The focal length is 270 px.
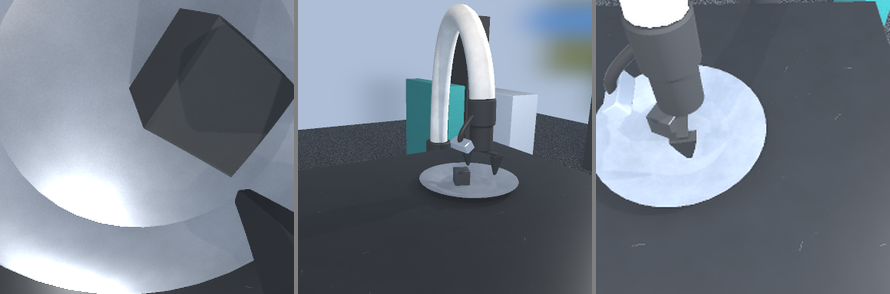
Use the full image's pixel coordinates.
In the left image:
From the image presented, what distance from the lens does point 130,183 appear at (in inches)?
5.33

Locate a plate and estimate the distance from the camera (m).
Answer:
(61,52), 0.097 m

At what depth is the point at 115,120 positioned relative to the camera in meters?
0.116

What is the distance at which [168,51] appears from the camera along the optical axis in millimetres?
87

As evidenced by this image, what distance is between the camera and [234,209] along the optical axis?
0.155 metres

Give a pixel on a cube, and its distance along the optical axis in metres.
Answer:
[210,91], 0.075 metres

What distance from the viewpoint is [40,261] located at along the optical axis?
0.142 metres

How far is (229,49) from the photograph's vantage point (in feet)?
0.227

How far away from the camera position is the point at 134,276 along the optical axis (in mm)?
162

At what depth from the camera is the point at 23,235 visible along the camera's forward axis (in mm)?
133
